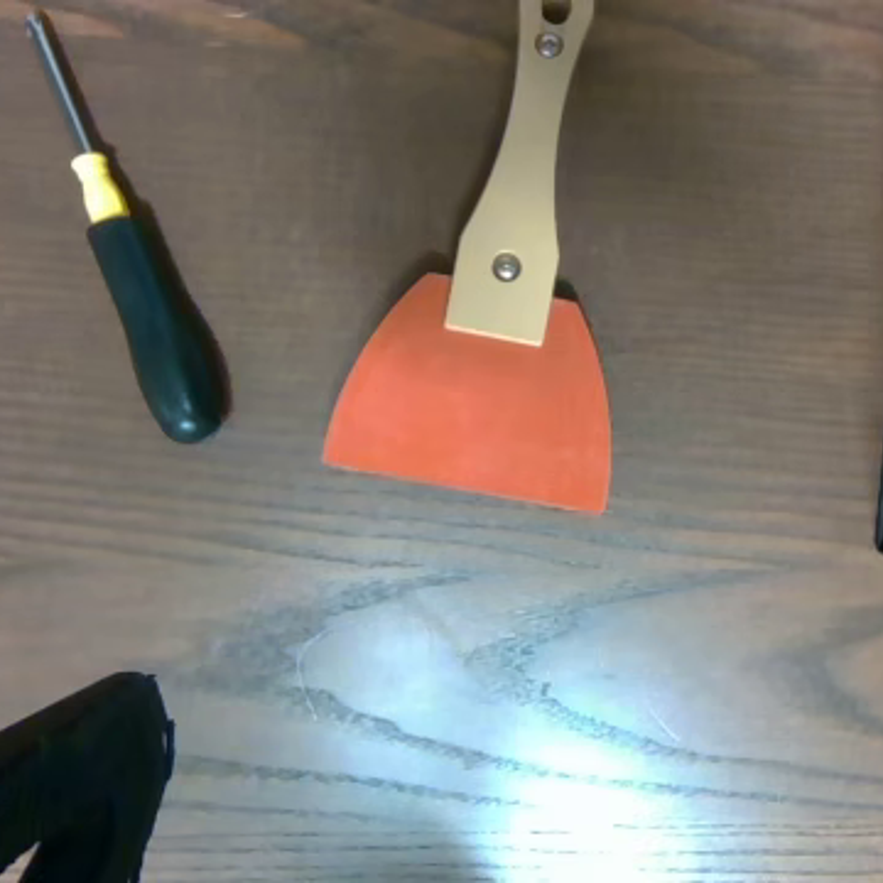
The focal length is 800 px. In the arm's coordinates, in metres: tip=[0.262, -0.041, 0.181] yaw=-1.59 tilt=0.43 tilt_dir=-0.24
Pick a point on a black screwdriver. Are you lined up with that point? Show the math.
Black screwdriver: pixel (175, 356)
Where the gripper would land: (503, 517)
Offset right in the picture ~ -0.107 m
Offset up in the picture ~ 0.055 m
Picture right, in the arm's axes = (cos(yaw), sin(yaw)) = (cos(-1.59), sin(-1.59)) = (-0.019, -1.000)
Picture up, in the arm's axes = (-sin(yaw), cos(yaw)) = (1.000, -0.019)
Move = offset right * picture right + offset up * picture up = -0.107 * (-0.019, -1.000) + 0.055 * (1.000, -0.019) = (0.057, 0.106) m
Target = tip + move = (0.262, -0.041) + (0.057, 0.106) = (0.319, 0.065) m
Distance to move = sqrt(0.057**2 + 0.106**2) = 0.120 m
Lined up (within 0.02 m)? 0.120 >= 0.02, so no
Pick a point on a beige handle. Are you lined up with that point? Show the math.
Beige handle: pixel (508, 253)
Where the gripper would land: (503, 517)
Offset right in the picture ~ 0.000 m
Offset up in the picture ~ 0.091 m
Picture right, in the arm's axes = (cos(yaw), sin(yaw)) = (cos(-1.59), sin(-1.59)) = (-0.019, -1.000)
Picture up, in the arm's axes = (-sin(yaw), cos(yaw)) = (1.000, -0.019)
Move = offset right * picture right + offset up * picture up = 0.000 * (-0.019, -1.000) + 0.091 * (1.000, -0.019) = (0.091, -0.002) m
Target = tip + move = (0.262, -0.041) + (0.091, -0.002) = (0.353, -0.043) m
Distance to move = sqrt(0.091**2 + (-0.002)**2) = 0.091 m
Lined up (within 0.02 m)? 0.091 >= 0.02, so no
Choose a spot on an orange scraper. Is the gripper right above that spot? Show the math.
Orange scraper: pixel (474, 396)
Where the gripper would land: (503, 517)
Offset right in the picture ~ -0.011 m
Offset up in the picture ~ 0.043 m
Picture right, in the arm's axes = (cos(yaw), sin(yaw)) = (cos(-1.59), sin(-1.59)) = (-0.019, -1.000)
Picture up, in the arm's axes = (-sin(yaw), cos(yaw)) = (1.000, -0.019)
Move = offset right * picture right + offset up * picture up = -0.011 * (-0.019, -1.000) + 0.043 * (1.000, -0.019) = (0.043, 0.010) m
Target = tip + move = (0.262, -0.041) + (0.043, 0.010) = (0.305, -0.031) m
Distance to move = sqrt(0.043**2 + 0.010**2) = 0.044 m
Lined up (within 0.02 m)? 0.044 >= 0.02, so no
